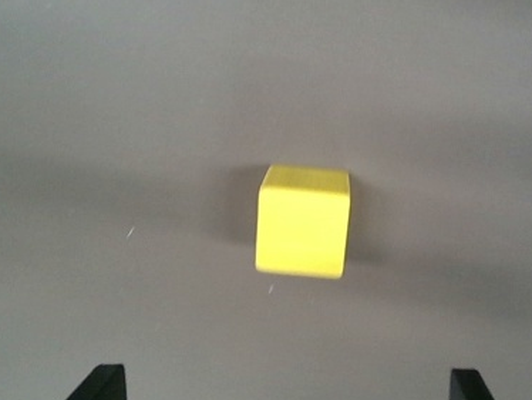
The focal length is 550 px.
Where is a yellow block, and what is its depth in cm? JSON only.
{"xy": [305, 201], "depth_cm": 30.2}
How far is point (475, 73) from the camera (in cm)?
32.5
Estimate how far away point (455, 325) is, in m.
0.375
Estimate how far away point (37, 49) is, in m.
0.325
